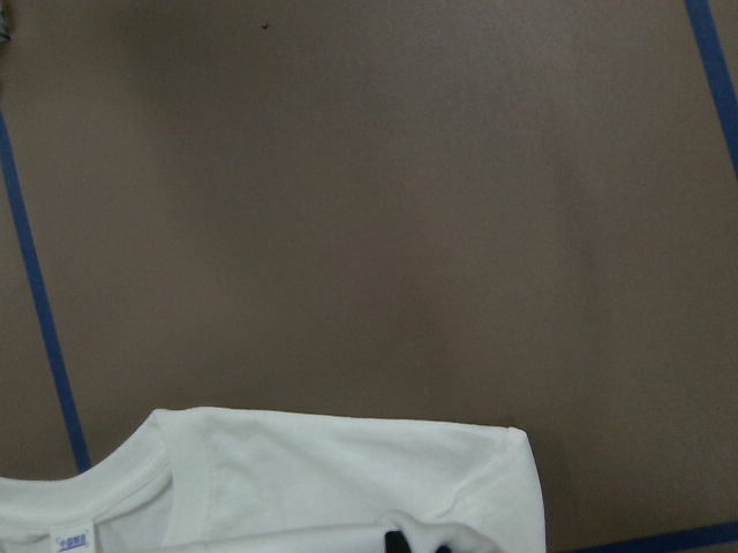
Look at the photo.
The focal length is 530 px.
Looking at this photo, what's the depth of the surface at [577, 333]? 274 mm
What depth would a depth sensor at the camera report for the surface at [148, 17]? 319 mm
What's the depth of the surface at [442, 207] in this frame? 286 mm
